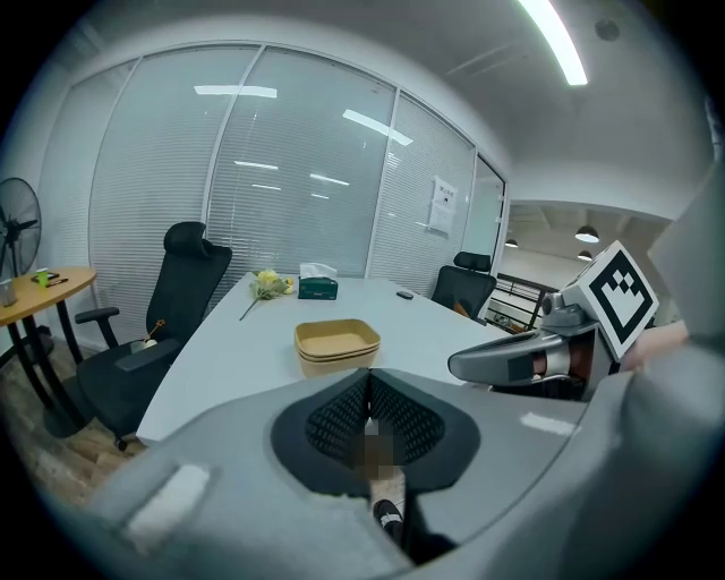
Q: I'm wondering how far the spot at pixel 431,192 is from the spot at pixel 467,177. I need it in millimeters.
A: 606
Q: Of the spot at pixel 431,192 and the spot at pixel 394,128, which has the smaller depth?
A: spot at pixel 394,128
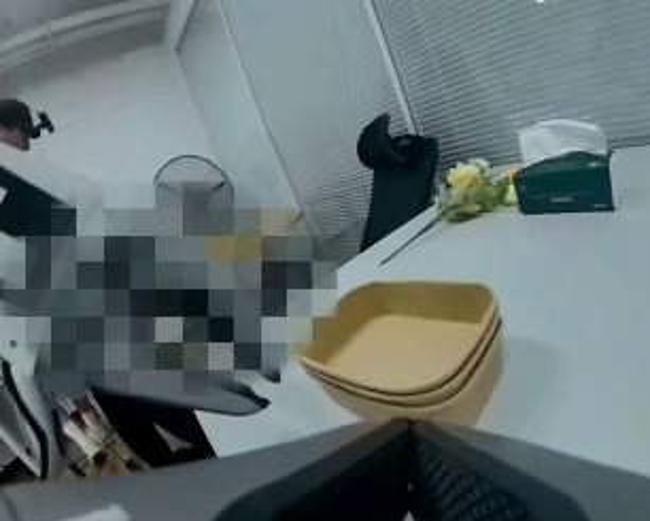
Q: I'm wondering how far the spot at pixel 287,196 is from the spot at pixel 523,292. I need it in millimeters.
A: 1911
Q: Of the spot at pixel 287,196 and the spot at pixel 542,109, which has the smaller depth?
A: spot at pixel 542,109
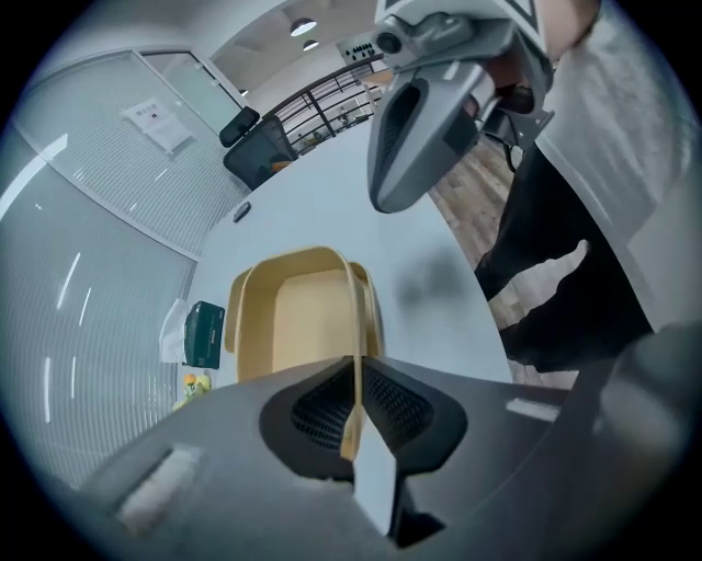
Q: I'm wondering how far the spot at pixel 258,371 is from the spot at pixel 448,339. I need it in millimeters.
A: 206
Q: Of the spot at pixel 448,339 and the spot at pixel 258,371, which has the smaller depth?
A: spot at pixel 258,371
